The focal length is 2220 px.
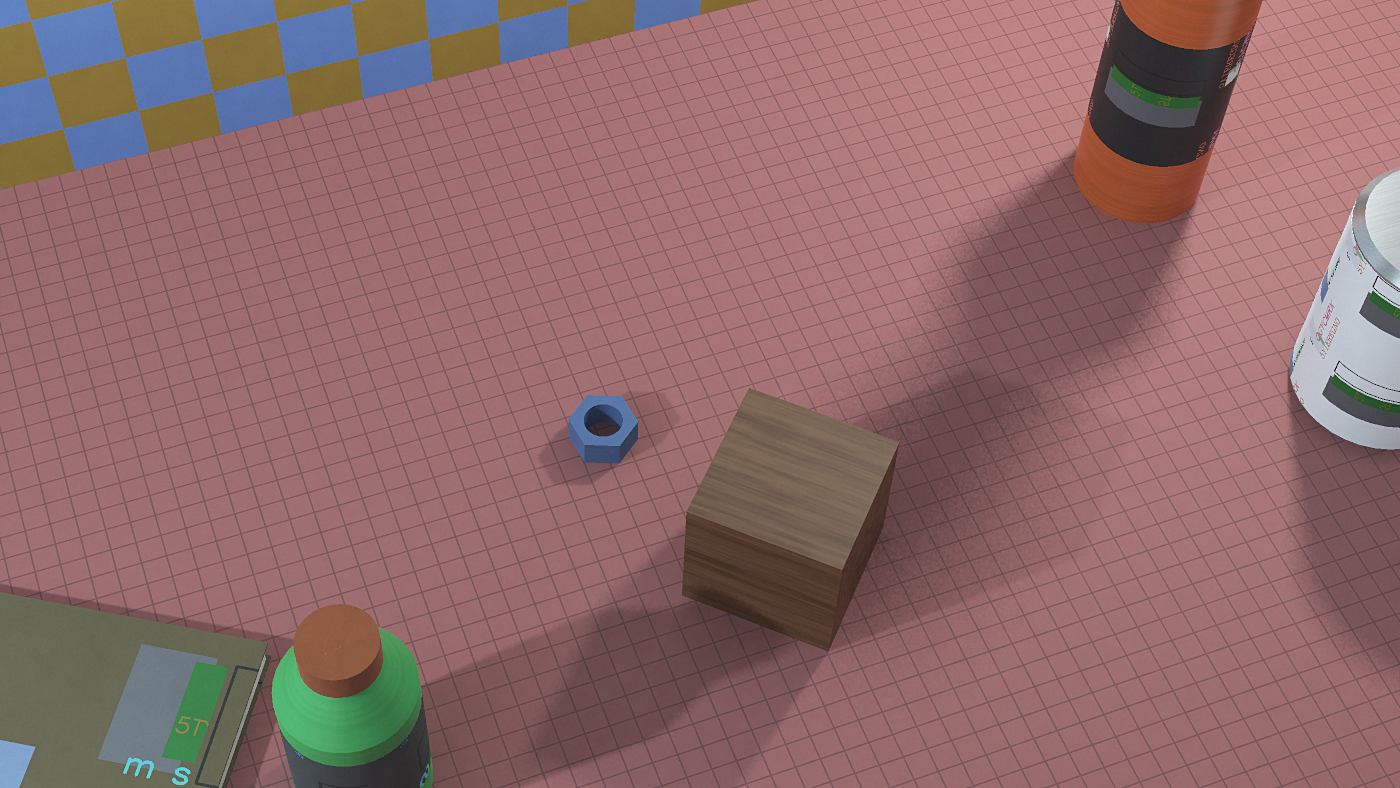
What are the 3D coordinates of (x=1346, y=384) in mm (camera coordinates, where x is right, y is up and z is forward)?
(272, 4, 936)

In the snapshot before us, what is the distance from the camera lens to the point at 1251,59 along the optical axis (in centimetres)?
109.6

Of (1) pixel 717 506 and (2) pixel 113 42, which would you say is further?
(2) pixel 113 42

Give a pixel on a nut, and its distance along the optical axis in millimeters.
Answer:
(607, 414), 953 millimeters

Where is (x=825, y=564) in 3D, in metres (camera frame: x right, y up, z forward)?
(0.048, -0.065, 0.846)

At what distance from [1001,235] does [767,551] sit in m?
0.244

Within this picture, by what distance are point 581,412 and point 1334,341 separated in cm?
31.7

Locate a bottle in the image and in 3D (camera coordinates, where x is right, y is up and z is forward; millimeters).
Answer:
(351,705), at (-122, -109, 776)

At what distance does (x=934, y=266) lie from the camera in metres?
1.014

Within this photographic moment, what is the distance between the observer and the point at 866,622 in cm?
90.5

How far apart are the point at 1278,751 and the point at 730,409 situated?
0.268 metres

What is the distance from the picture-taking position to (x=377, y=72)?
4.220 ft

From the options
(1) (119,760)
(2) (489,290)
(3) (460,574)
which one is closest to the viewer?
(1) (119,760)

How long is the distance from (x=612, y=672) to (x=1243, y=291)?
0.346 metres

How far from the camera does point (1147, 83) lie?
962 millimetres

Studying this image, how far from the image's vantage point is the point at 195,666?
87.0cm

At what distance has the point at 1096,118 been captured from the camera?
100.5 cm

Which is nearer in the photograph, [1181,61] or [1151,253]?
[1181,61]

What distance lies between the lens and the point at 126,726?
855 millimetres
